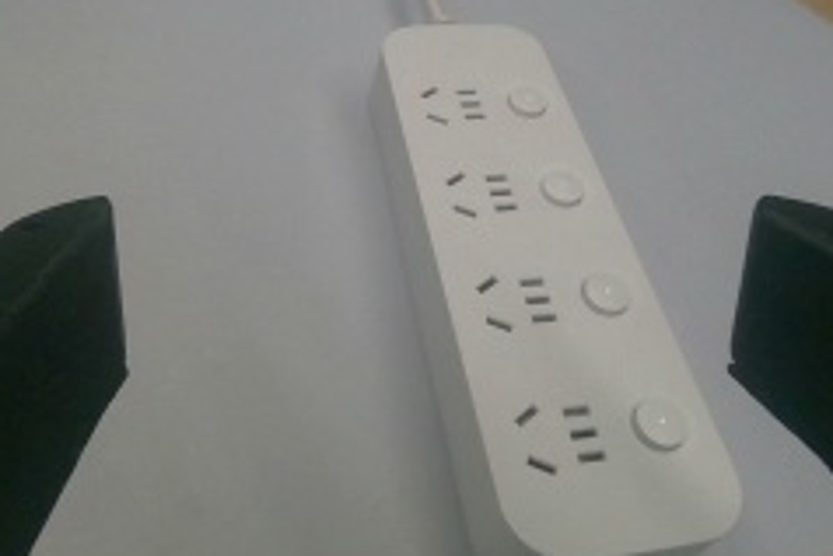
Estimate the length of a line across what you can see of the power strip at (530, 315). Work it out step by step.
Actual size ≈ 7.0 cm
Endpoints: (426, 340), (647, 287)
Size in the image = √((647 − 426)² + (340 − 287)²) = 227 px
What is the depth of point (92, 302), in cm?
8.5
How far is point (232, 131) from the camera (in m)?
0.30
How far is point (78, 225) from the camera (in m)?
0.09
